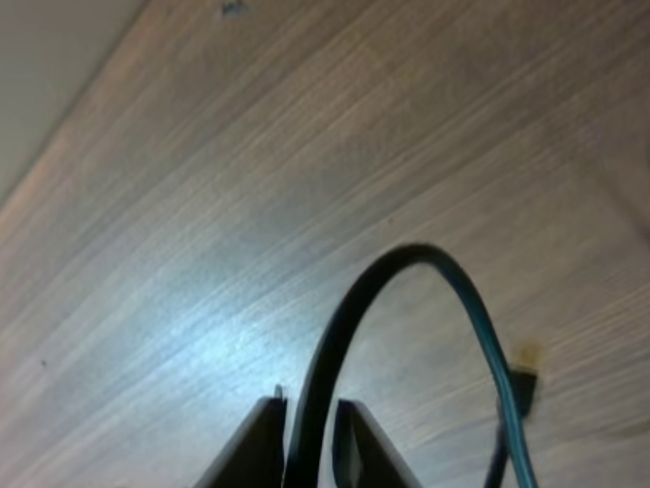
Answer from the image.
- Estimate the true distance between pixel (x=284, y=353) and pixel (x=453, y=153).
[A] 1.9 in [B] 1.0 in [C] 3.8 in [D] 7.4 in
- D
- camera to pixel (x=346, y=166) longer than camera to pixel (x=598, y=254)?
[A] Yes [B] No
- A
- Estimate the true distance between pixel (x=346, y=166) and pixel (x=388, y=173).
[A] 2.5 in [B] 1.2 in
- B
